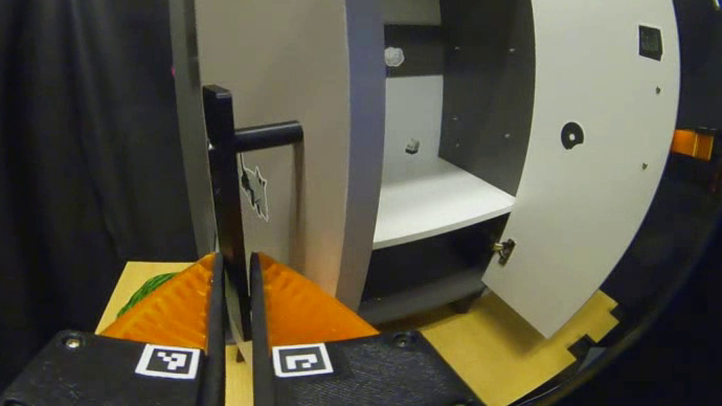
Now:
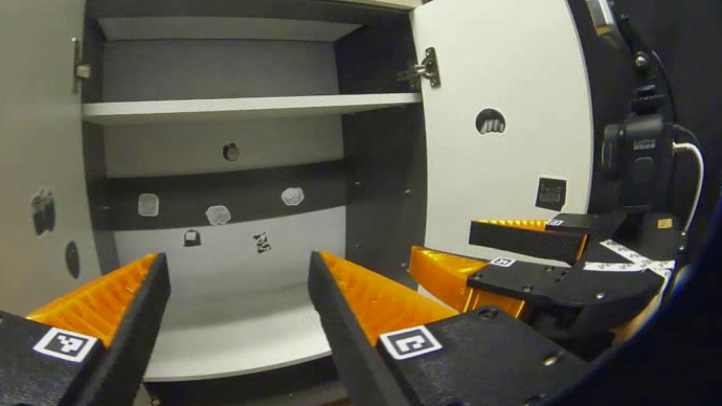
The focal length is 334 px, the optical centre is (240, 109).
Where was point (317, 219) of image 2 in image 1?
[417, 85]
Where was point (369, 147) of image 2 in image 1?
[465, 12]
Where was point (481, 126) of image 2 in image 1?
out of view
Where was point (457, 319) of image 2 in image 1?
on the gripper
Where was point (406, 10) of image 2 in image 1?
out of view
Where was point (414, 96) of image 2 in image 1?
out of view
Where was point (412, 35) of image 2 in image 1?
out of view
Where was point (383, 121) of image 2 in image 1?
out of view
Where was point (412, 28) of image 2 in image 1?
out of view
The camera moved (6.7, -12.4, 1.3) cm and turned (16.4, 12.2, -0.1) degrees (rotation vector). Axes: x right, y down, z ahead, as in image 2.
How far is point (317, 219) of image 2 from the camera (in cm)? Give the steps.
Same point in image 1: (417, 85)
Lens distortion: too large to triangulate
Depth by eye ≈ 64.3 cm
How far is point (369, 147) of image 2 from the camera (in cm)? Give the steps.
Same point in image 1: (465, 12)
Lens distortion: too large to triangulate
Depth by eye ≈ 58.2 cm
